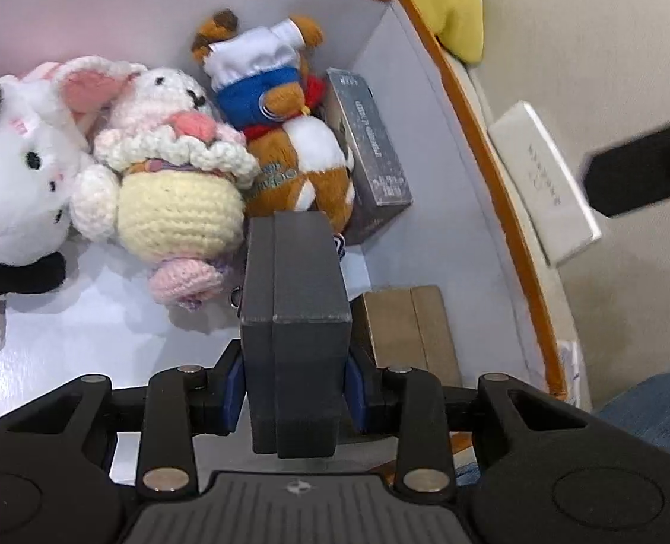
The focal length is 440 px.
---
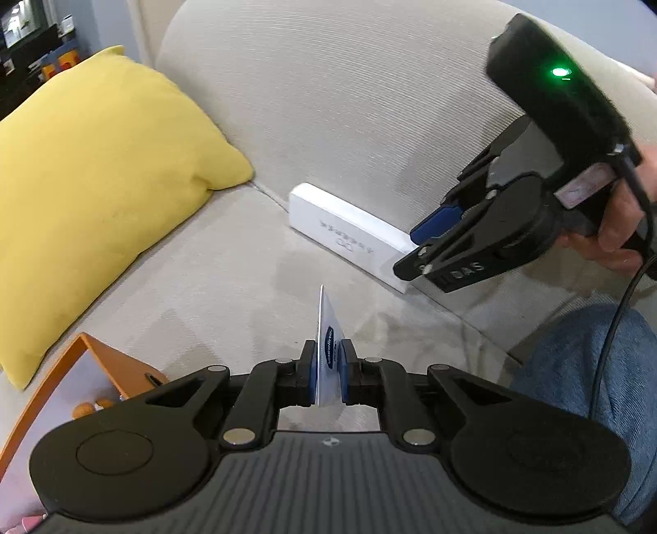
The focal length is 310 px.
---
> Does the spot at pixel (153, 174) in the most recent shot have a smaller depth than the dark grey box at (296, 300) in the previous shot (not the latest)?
no
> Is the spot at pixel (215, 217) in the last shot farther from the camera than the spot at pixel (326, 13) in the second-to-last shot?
yes
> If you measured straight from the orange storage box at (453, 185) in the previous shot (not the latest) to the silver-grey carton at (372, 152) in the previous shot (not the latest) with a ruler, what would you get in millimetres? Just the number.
48
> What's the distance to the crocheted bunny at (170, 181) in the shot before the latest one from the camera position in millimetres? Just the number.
160
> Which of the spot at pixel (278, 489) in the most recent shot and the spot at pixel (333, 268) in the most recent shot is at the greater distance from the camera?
spot at pixel (333, 268) in the most recent shot
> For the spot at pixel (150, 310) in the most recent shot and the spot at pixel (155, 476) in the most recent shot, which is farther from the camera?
spot at pixel (150, 310) in the most recent shot
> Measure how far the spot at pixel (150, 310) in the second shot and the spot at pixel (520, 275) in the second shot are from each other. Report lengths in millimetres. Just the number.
338
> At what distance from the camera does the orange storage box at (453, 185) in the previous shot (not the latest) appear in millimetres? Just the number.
197
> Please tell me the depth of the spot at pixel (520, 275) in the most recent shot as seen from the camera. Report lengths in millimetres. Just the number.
217
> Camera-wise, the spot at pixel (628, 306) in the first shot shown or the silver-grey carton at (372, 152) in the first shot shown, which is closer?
silver-grey carton at (372, 152) in the first shot shown
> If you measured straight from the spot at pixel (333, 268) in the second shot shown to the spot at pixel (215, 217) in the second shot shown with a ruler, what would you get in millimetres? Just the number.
148
